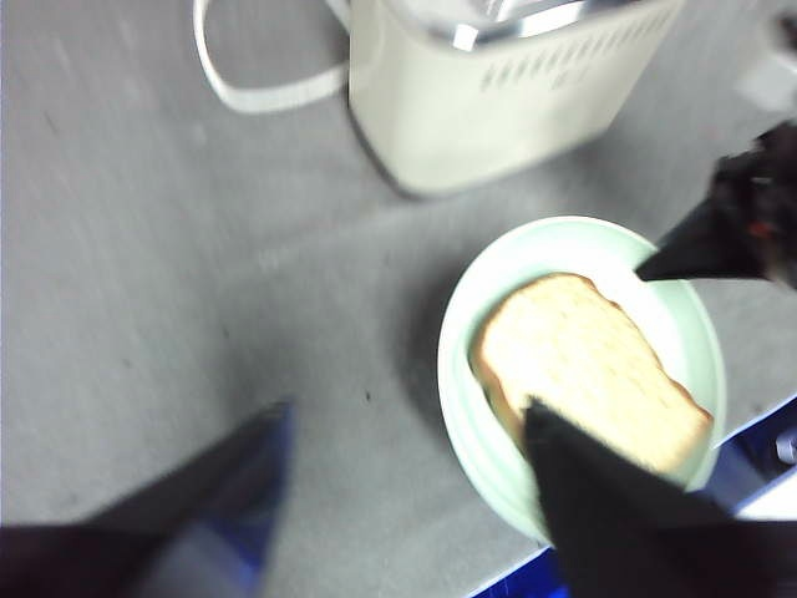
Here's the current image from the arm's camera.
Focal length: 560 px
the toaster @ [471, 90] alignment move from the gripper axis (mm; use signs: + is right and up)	43, 70
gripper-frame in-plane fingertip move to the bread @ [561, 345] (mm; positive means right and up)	93, -75
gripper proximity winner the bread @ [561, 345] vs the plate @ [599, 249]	bread
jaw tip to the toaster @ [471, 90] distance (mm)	306
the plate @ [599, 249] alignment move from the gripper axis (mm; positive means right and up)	127, -29
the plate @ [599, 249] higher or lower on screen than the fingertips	higher
